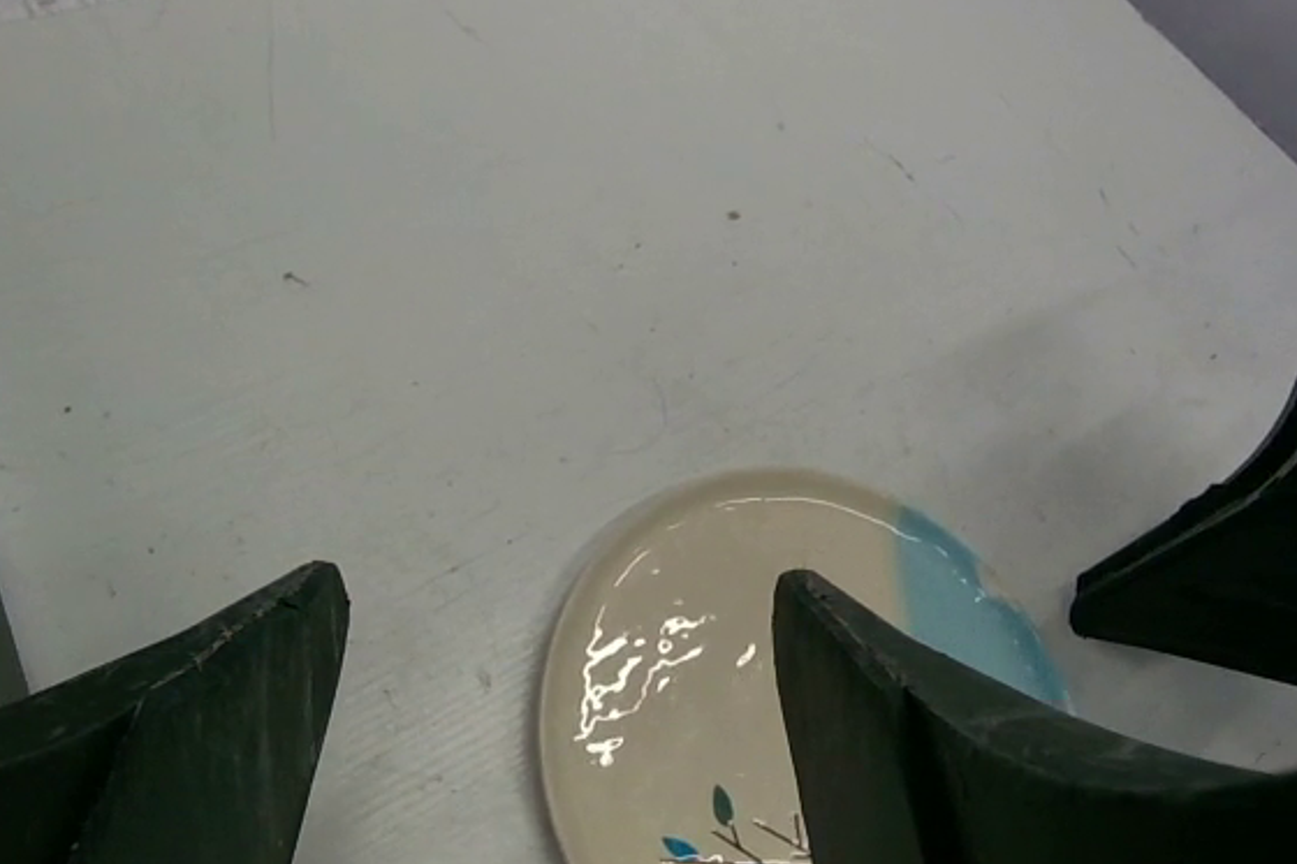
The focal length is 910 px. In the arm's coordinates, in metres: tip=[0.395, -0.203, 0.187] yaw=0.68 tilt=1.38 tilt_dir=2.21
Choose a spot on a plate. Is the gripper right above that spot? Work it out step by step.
Plate: at (668, 779)
Spot straight below the gripper: (445, 778)
Error right in the image: about 0.077 m
Error up in the image: about 0.003 m
Image right, in the arm's axes = (cos(yaw), sin(yaw)) = (cos(0.68), sin(0.68)) = (0.778, 0.629)
Image up, in the arm's axes = (-sin(yaw), cos(yaw)) = (-0.629, 0.778)
Move = error right * image right + error up * image up = 0.077 * (0.778, 0.629) + 0.003 * (-0.629, 0.778) = (0.058, 0.051) m
Target = tip + move = (0.395, -0.203) + (0.058, 0.051) = (0.453, -0.152) m
Length of the move = sqrt(0.058^2 + 0.051^2) = 0.077 m
Lined up (within 0.02 m)? 0.077 >= 0.02, so no
